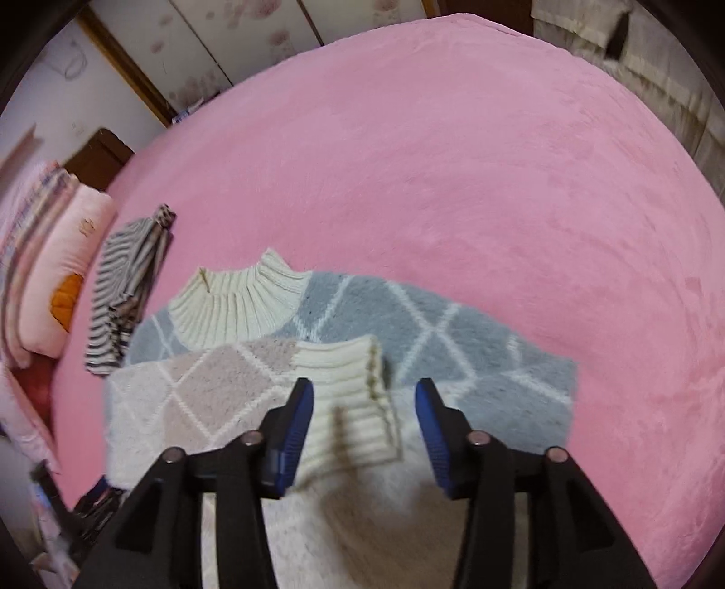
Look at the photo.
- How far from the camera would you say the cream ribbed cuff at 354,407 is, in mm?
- About 152 mm.
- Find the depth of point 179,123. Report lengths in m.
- About 1.001 m.
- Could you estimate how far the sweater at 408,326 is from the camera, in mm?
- About 173 mm.
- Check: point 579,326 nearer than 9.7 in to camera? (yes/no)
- Yes.
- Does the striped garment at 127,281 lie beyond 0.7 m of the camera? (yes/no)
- No.
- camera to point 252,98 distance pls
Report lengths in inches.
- About 24.0 in.
